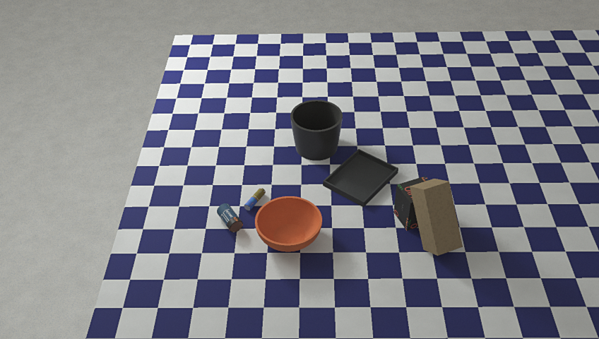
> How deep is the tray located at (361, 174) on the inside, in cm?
1.0cm
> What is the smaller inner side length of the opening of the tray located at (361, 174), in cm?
8.5cm
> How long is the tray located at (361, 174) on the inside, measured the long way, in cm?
10.8cm
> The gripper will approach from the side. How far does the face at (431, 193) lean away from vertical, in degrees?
35°
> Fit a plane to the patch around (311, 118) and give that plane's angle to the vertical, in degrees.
6°
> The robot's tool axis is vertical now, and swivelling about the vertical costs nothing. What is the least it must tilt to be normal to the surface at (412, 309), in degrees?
0°
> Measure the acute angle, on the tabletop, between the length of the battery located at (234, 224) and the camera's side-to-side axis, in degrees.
58°
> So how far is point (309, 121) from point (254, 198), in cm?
21.9cm
